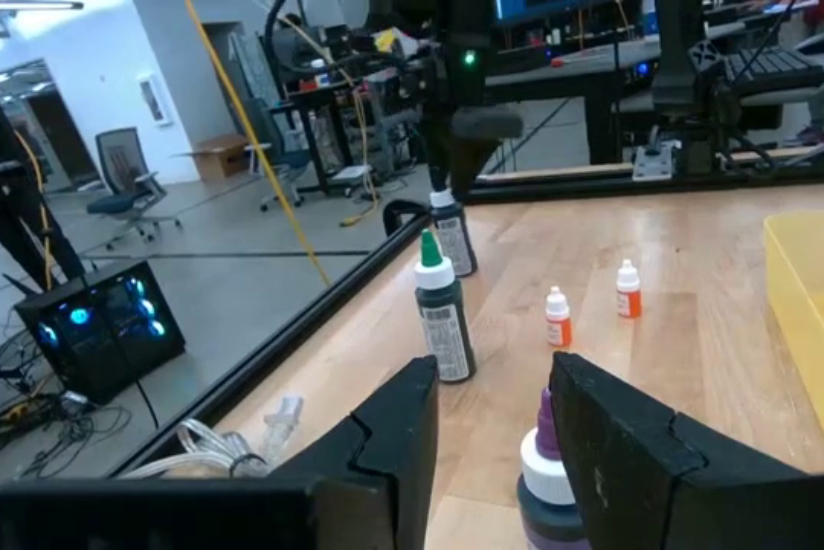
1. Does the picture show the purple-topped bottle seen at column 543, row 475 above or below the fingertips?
In the picture, the purple-topped bottle seen at column 543, row 475 is below the fingertips.
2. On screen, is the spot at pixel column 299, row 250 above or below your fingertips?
The spot at pixel column 299, row 250 appears above the fingertips in the camera image.
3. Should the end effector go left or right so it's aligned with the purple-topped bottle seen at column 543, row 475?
Easy: right.
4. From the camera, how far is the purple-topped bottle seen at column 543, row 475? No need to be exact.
Roughly 21cm.
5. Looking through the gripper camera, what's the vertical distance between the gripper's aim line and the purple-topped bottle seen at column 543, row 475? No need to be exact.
Offset is 9cm down.
